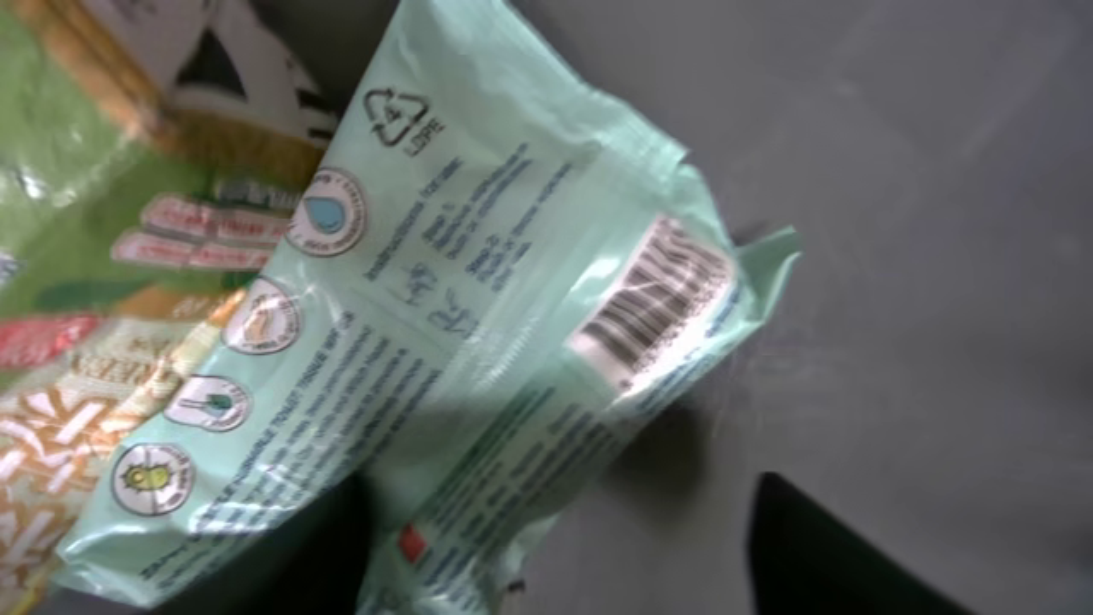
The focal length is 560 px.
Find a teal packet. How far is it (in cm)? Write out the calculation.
Pixel: (506, 289)
Endpoints: (260, 279), (583, 484)
Size in the image = √((583 − 260)² + (484 − 279)²) = 383 px
Real size ≈ 6.0 cm
Distance from the camera = focal length × real size / size in the image = 560 × 6.0 / 383 = 8.8 cm
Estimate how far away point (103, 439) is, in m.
0.094
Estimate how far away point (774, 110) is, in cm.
10.6
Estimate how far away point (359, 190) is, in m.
0.081
